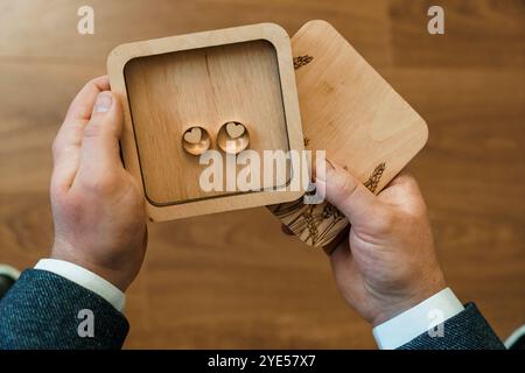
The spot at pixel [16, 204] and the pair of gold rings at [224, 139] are 28.5 cm apart.
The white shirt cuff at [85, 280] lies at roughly 62.7 cm from the camera.
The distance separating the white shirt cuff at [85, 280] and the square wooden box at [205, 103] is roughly 15.2 cm.
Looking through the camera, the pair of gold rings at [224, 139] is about 65.6 cm away.
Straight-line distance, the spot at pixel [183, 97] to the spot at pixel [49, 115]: 24.7 cm.
